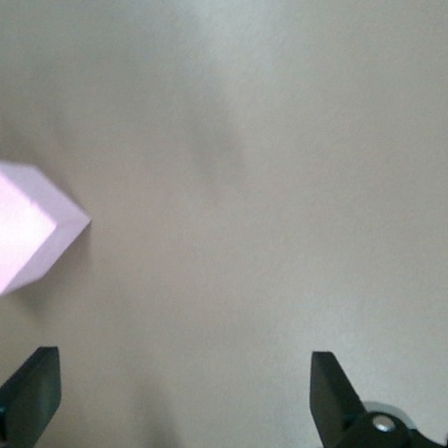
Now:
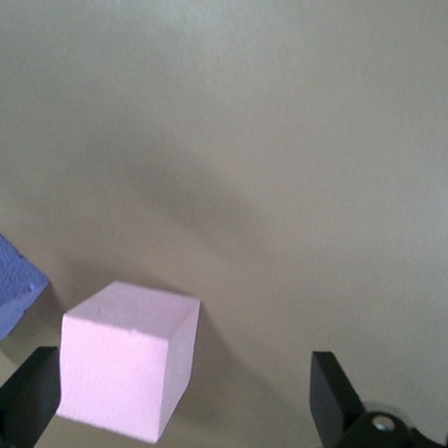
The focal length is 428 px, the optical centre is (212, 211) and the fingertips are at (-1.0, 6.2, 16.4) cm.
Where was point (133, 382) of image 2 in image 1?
[9, 241]
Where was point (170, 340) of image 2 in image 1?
[56, 228]
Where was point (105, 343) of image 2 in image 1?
[6, 201]
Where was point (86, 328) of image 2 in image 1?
out of view
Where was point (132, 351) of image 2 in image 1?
[23, 219]
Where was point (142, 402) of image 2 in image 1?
[6, 261]
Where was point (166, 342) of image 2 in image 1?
[54, 227]
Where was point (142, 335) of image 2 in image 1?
[39, 211]
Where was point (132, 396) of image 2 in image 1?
[1, 253]
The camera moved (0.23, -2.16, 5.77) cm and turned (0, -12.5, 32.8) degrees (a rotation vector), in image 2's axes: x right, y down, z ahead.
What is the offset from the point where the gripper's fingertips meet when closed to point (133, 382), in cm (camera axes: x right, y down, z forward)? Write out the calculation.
Match in image 1: (9, 241)
Lens distortion: small
Corrected for the turn = (9, 241) rotated by (0, 12.5, -32.8) degrees = (154, 312)
Parallax in y = 312 - 382 = -70 px
Pixels from centre = 312 - 211 = 101 px
Depth = (focal length * move down - pixels from centre * move ahead) / parallax = (428 * (-2.16) - 101 * 5.77) / (-70) = (-924.48 - 582.77) / (-70) = -1507.25 / (-70) = 21.5 cm
Right of the camera = (x - centre x) * depth / focal length = (133 - 212) * 21.5 / 428 = -4.0 cm
Down from the camera = (y - centre y) * depth / focal length = (382 - 211) * 21.5 / 428 = 8.6 cm
Offset = (right, down, depth) - fingertips = (-4.0, 8.6, 21.5) - (-1.0, 6.2, 16.4) = (-3.0, 2.4, 5.1) cm
Between the fingers? no
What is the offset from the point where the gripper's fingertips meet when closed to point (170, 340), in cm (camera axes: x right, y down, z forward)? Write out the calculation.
Match in image 1: (56, 228)
Lens distortion: small
Corrected for the turn = (56, 228) rotated by (0, 12.5, -32.8) degrees = (183, 280)
Parallax in y = 280 - 340 = -60 px
Pixels from centre = 280 - 211 = 69 px
Depth = (focal length * move down - pixels from centre * move ahead) / parallax = (428 * (-2.16) - 69 * 5.77) / (-60) = (-924.48 - 398.13) / (-60) = -1322.61 / (-60) = 22.0 cm
Right of the camera = (x - centre x) * depth / focal length = (170 - 212) * 22.0 / 428 = -2.2 cm
Down from the camera = (y - centre y) * depth / focal length = (340 - 211) * 22.0 / 428 = 6.6 cm
Offset = (right, down, depth) - fingertips = (-2.2, 6.6, 22.0) - (-1.0, 6.2, 16.4) = (-1.2, 0.4, 5.6) cm
Between the fingers? no
